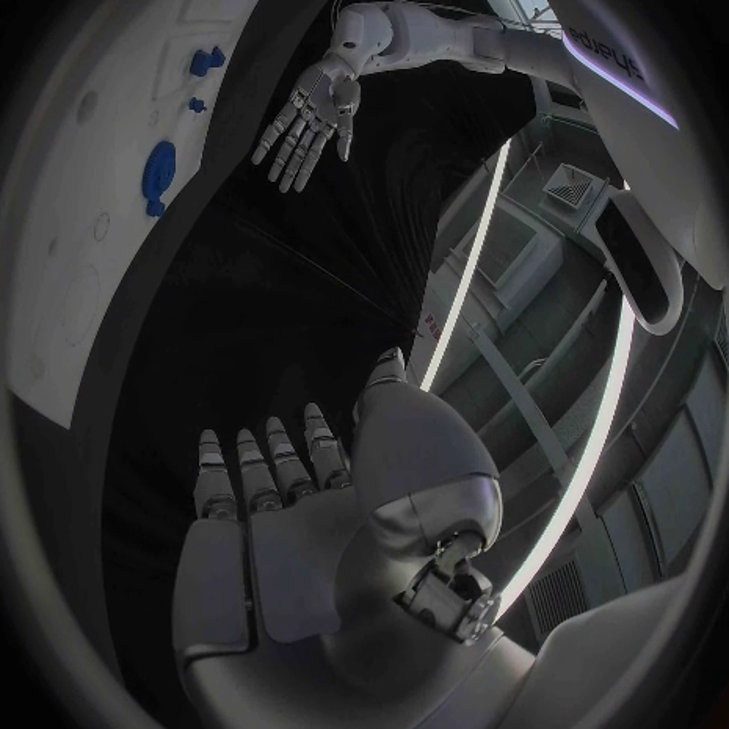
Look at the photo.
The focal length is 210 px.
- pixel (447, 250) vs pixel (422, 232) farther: Pixel (447, 250)
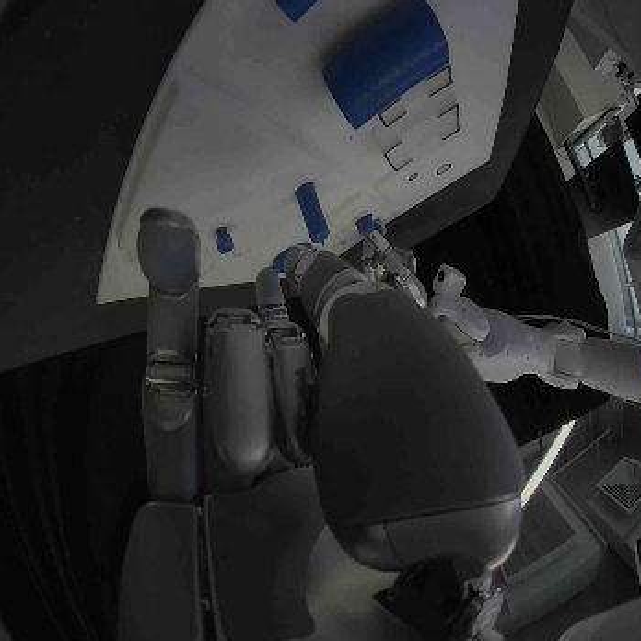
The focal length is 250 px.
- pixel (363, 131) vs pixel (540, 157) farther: Pixel (540, 157)
